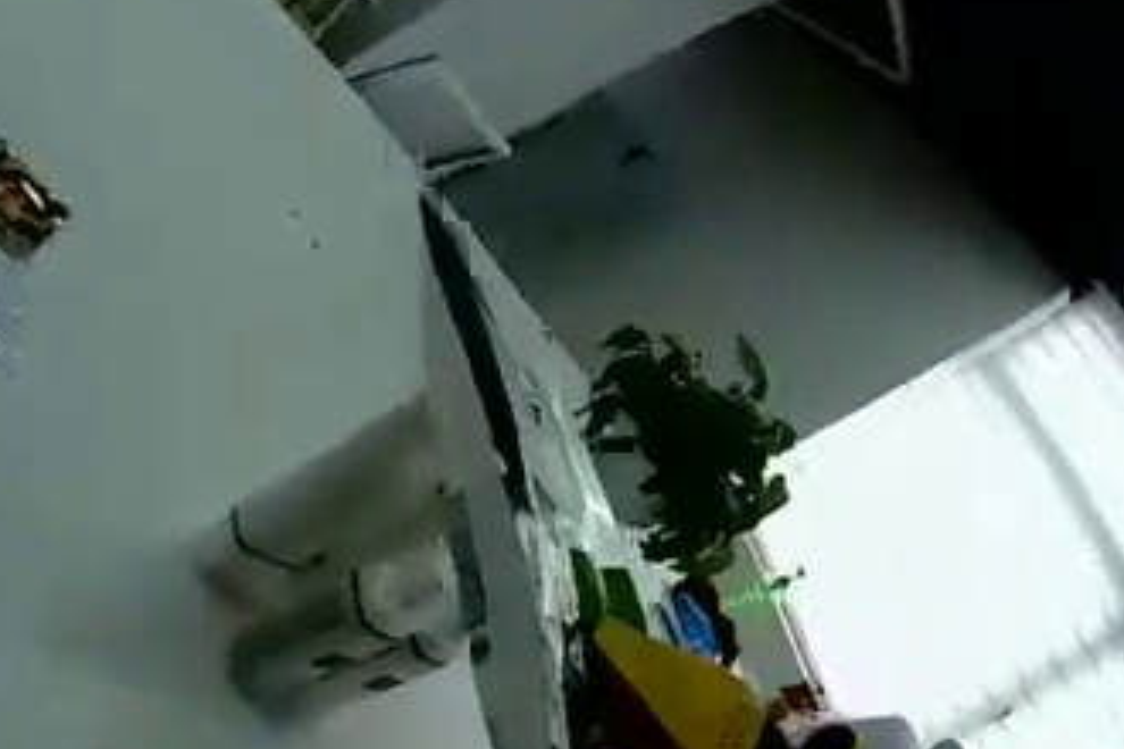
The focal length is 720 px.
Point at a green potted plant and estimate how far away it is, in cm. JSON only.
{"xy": [686, 440], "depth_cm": 97.8}
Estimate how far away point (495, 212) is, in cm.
364.0
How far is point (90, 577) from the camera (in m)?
0.245
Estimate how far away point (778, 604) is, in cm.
237.9
